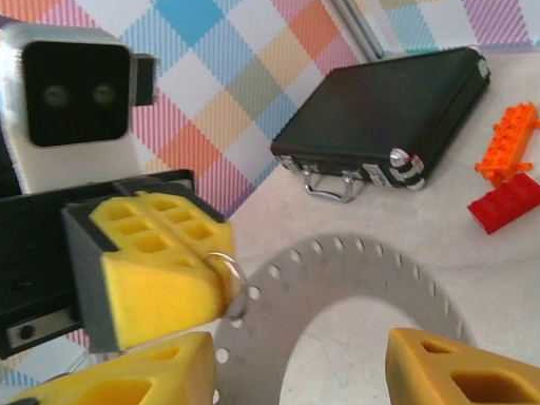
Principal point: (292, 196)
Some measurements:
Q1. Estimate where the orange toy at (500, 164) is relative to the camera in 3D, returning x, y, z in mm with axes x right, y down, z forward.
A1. [217, -34, 431]

